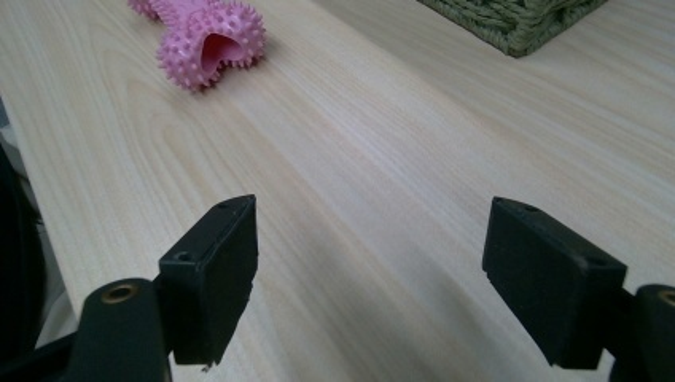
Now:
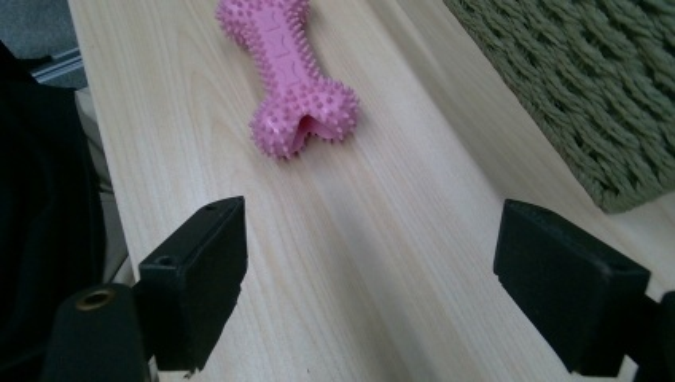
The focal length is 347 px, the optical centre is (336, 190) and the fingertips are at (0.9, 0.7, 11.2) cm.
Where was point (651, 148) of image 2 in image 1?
out of view
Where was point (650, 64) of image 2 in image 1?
out of view
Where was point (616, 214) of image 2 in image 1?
[526, 56]
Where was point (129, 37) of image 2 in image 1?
[40, 39]
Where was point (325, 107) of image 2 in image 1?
[226, 19]
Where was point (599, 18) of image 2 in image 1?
out of view
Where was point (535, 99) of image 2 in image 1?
out of view
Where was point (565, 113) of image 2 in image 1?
out of view
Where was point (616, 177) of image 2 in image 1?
[509, 9]
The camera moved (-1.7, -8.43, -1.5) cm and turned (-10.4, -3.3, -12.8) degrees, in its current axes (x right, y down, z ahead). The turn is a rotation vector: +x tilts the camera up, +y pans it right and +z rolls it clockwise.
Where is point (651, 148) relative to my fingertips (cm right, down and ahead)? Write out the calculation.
In image 1: out of view, so can't triangulate
Depth by eye ≈ 13.8 cm
Right of the camera = (x − centre x) × depth ÷ focal length = (651 − 336) × 13.8 ÷ 347 = 12.5 cm
Down from the camera = (y − centre y) × depth ÷ focal length = (148 − 190) × 13.8 ÷ 347 = -1.7 cm
From the fingertips = (right, down, depth) − fingertips = (12.5, -1.7, 13.8) − (0.9, 0.7, 11.2) = (11.6, -2.4, 2.6) cm
Between the fingers? no
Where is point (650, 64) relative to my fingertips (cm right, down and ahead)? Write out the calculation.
In image 1: out of view, so can't triangulate
Depth by eye ≈ 12.6 cm
Right of the camera = (x − centre x) × depth ÷ focal length = (650 − 336) × 12.6 ÷ 347 = 11.4 cm
Down from the camera = (y − centre y) × depth ÷ focal length = (64 − 190) × 12.6 ÷ 347 = -4.6 cm
From the fingertips = (right, down, depth) − fingertips = (11.4, -4.6, 12.6) − (0.9, 0.7, 11.2) = (10.5, -5.3, 1.4) cm
Between the fingers? no
